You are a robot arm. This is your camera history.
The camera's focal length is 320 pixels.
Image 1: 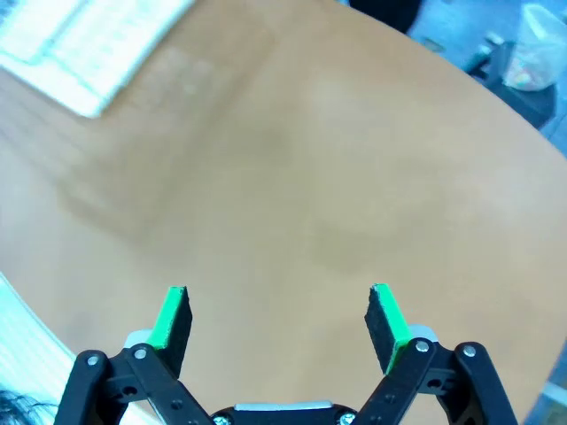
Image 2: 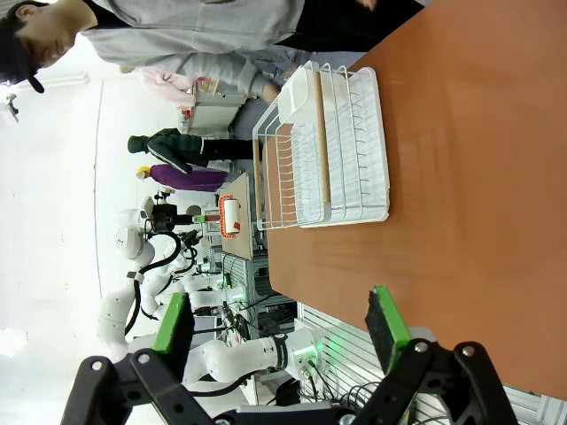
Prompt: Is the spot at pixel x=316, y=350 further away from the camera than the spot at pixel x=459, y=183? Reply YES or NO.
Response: YES

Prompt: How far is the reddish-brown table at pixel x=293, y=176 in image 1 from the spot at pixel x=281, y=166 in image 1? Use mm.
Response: About 18 mm

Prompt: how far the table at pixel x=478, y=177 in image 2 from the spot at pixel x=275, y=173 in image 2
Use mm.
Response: About 860 mm

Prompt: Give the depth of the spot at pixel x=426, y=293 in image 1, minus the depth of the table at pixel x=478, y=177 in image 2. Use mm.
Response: -74 mm

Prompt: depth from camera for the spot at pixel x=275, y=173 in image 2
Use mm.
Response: About 1189 mm

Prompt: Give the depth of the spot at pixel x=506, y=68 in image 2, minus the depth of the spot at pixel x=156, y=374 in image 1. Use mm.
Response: 239 mm

